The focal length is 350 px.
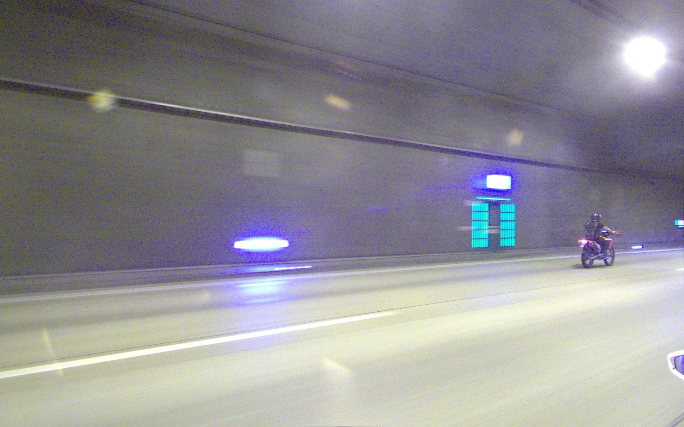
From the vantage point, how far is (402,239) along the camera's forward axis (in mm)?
12364

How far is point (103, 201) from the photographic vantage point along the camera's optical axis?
792cm

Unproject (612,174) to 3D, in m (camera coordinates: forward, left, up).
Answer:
(20.43, -15.62, 2.33)

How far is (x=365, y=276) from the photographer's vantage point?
8483 mm

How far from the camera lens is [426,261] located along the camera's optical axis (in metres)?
11.5

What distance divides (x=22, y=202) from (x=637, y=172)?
28647mm

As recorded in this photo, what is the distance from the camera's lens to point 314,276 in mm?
8375

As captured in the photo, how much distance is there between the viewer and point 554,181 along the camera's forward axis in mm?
17407

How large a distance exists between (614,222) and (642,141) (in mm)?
4585

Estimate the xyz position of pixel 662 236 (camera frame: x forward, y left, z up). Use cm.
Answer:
(2380, -2157, -133)

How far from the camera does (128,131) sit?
8.16 m

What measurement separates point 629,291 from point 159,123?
36.1 feet

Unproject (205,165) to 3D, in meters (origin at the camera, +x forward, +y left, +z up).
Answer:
(9.03, 3.60, 1.24)

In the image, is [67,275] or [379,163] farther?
[379,163]

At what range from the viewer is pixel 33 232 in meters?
7.23

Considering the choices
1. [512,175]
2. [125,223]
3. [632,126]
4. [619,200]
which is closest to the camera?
[125,223]

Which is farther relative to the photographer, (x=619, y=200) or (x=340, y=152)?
(x=619, y=200)

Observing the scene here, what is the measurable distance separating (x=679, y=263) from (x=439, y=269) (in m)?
8.94

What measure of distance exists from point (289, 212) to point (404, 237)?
175 inches

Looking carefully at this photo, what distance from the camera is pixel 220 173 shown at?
363 inches

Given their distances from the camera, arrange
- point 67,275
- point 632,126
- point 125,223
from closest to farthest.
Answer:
1. point 67,275
2. point 125,223
3. point 632,126

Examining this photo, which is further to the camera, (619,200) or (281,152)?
(619,200)

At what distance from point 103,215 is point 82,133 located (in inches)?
69.9
